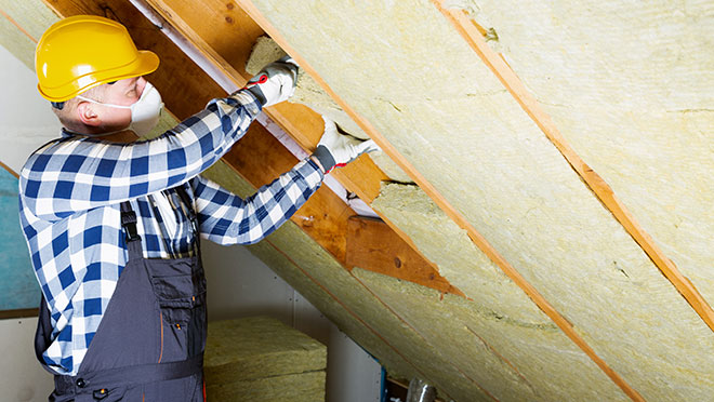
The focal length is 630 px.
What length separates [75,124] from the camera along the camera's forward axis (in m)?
1.68

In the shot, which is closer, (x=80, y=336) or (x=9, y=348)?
(x=80, y=336)

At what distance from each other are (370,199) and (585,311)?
731mm

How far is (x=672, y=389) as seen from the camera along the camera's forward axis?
180 cm

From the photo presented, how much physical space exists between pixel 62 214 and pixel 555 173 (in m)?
1.15

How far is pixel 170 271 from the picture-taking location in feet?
5.46

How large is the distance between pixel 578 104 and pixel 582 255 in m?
0.55

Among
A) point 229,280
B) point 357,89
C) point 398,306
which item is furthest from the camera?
point 229,280

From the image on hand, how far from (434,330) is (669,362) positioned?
45.9 inches

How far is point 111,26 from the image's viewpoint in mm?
1683

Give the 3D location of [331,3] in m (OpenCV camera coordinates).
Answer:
(-0.05, -0.38, 1.21)

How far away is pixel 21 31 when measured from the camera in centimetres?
245

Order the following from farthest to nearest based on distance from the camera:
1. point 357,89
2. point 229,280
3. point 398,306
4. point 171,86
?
point 229,280
point 398,306
point 171,86
point 357,89

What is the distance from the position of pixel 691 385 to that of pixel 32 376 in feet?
9.32

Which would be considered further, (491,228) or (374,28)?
(491,228)

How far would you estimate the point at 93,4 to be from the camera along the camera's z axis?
2072 mm

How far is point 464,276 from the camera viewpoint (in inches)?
81.6

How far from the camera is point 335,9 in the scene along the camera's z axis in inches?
47.9

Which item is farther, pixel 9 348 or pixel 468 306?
pixel 9 348

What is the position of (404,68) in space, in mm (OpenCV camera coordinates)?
(95, -268, 1279)

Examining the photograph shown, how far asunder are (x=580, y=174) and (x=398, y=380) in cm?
309

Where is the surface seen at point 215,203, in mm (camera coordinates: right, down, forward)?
(-438, 8, 1961)

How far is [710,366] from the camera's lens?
1553 mm
